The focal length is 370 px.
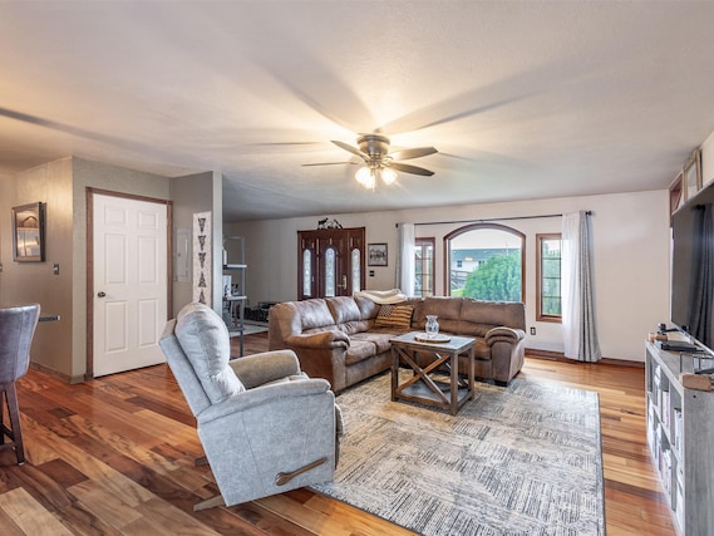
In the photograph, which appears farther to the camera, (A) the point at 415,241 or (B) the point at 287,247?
(B) the point at 287,247

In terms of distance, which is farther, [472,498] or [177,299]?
[177,299]

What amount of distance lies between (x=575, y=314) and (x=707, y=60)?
3.94m

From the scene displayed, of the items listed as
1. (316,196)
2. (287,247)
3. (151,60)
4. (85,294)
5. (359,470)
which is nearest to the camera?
(151,60)

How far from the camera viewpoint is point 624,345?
194 inches

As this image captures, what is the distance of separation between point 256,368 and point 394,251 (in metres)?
4.58

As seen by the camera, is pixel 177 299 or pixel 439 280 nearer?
pixel 177 299

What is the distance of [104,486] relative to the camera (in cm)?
218

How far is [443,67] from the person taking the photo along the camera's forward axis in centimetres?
190

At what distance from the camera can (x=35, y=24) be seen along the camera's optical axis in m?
1.68

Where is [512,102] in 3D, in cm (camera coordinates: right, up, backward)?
(98, 104, -229)

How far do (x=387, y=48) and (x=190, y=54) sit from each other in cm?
97

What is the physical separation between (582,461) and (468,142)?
8.13 feet

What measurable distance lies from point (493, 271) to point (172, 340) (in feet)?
17.3

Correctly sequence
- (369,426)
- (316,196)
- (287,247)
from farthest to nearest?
1. (287,247)
2. (316,196)
3. (369,426)

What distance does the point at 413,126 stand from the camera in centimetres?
271

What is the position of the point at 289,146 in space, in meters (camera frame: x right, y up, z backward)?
(-0.58, 1.06, -3.24)

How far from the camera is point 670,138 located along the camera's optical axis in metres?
2.85

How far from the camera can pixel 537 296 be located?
5603 millimetres

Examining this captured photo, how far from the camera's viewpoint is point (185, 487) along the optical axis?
2.17 metres

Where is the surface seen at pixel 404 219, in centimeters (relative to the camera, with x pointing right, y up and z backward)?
(88, 90, -675)

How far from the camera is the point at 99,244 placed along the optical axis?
414cm

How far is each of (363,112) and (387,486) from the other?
7.68ft
